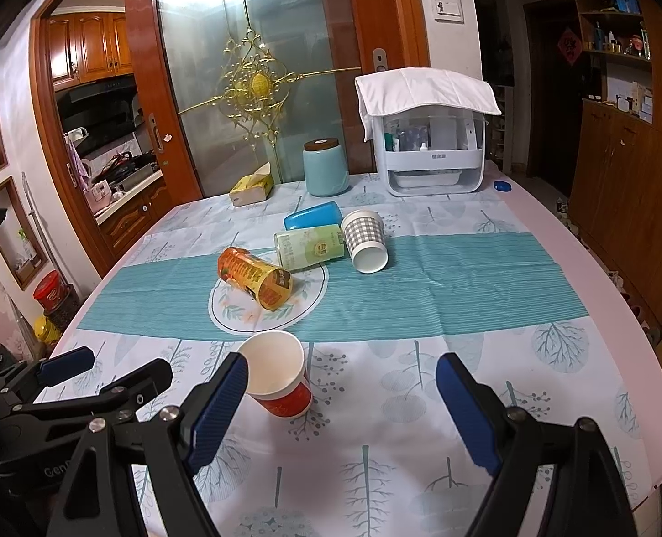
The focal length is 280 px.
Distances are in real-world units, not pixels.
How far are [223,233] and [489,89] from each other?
71.0 cm

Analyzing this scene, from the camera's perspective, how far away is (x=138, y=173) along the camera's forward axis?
1.529m

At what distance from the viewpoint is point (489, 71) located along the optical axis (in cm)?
195.5

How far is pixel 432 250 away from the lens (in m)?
0.455

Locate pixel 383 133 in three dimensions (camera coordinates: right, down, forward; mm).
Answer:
(111, -293, 547)

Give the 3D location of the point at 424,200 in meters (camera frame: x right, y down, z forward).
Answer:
(0.217, -0.160, 0.612)

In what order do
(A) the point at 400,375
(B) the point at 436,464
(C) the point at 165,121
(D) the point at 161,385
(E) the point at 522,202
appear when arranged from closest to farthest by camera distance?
(D) the point at 161,385, (B) the point at 436,464, (A) the point at 400,375, (E) the point at 522,202, (C) the point at 165,121

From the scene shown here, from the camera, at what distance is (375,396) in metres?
0.270

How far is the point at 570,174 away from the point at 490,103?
247.9cm

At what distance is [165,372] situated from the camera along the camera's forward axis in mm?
135

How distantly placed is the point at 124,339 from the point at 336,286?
1.296 feet

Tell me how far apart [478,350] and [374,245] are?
0.668 feet

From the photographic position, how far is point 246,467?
0.219m

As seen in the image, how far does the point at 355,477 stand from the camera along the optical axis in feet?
0.664

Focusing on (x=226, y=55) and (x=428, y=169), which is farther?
(x=226, y=55)

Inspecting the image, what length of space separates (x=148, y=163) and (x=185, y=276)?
170.3 cm

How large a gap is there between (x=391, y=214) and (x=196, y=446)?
0.559 meters

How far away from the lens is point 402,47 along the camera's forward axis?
0.568 meters

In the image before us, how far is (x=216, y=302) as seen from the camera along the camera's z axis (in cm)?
43.6

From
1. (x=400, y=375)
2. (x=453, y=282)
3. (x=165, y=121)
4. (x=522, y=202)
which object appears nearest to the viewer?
(x=400, y=375)

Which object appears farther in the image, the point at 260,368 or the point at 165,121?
the point at 165,121

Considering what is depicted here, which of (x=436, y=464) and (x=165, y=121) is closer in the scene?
(x=436, y=464)

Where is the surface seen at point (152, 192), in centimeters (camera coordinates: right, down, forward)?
(-126.4, -54.9, 163.1)
